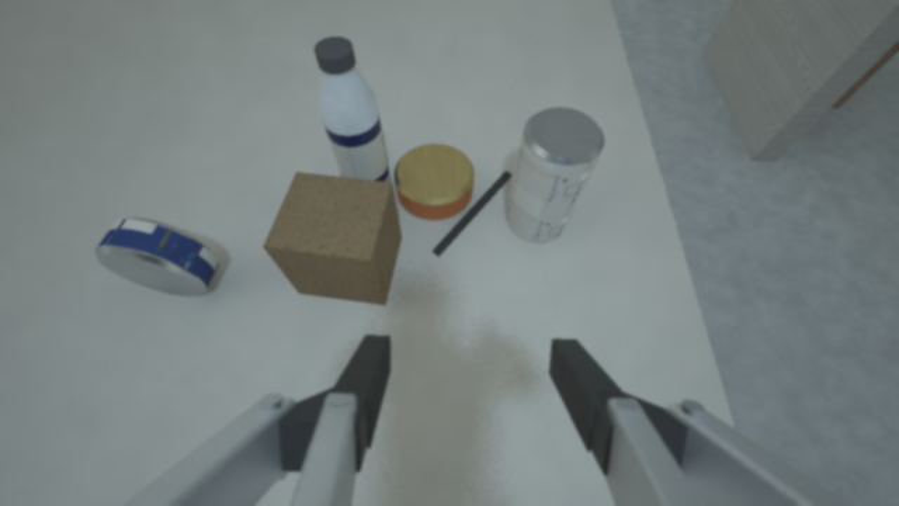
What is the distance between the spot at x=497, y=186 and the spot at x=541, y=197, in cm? 10.2 cm
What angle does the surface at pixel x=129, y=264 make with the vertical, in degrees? 0 deg
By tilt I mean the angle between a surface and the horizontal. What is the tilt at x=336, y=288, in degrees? 90 deg
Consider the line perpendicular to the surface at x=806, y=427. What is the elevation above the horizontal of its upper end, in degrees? 90 deg
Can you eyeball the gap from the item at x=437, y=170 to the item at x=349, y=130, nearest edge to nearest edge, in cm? 0.8 cm
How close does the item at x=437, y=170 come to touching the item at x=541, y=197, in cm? 4.0 cm
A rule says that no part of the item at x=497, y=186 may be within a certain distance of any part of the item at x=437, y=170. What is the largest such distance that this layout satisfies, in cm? 0.5 cm
